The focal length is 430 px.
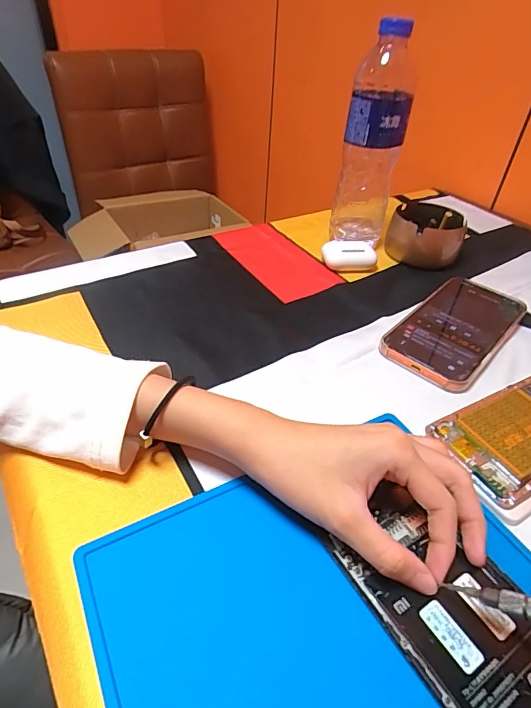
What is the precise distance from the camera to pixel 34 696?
1.296ft

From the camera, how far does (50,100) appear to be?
109.4cm

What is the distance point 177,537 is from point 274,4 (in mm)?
1145

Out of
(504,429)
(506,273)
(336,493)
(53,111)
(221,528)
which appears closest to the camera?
(336,493)

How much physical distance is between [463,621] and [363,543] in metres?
0.062

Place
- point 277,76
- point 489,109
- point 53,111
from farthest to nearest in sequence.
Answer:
point 277,76, point 53,111, point 489,109

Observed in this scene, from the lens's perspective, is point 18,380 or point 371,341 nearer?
point 18,380

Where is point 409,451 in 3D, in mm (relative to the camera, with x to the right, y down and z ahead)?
(76, 51, 229)

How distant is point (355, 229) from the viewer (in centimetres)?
54.4

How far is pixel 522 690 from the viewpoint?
196 mm

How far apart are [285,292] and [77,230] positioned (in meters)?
0.756

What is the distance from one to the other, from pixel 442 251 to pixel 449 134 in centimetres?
23.0

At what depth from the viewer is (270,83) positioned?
130.4 centimetres

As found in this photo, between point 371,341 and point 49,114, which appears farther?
point 49,114

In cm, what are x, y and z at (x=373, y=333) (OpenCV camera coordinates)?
(10.1, -2.0, 40.6)

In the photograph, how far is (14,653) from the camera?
391 mm

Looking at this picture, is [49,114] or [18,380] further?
[49,114]

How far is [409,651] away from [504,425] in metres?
0.168

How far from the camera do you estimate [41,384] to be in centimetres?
27.2

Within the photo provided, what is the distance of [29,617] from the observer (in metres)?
0.413

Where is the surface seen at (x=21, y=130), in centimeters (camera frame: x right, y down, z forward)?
(-63.4, -58.0, 112.4)

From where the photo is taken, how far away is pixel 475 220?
616mm

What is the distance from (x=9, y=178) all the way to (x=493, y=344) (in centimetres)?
128.2
